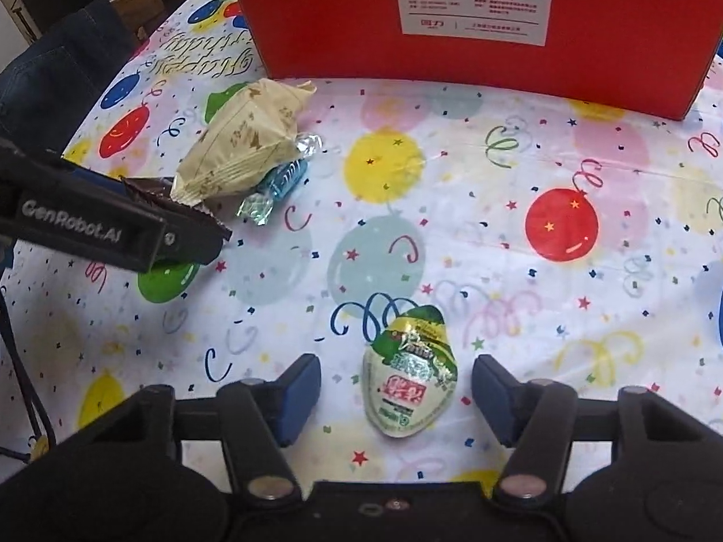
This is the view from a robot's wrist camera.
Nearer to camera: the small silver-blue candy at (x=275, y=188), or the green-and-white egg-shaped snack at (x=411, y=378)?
The green-and-white egg-shaped snack.

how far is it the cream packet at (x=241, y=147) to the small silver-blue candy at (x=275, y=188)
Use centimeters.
Around 3.0 cm.

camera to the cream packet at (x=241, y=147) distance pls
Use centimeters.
Around 17.9 cm.

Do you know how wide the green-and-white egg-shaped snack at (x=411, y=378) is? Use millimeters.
Around 37 mm.

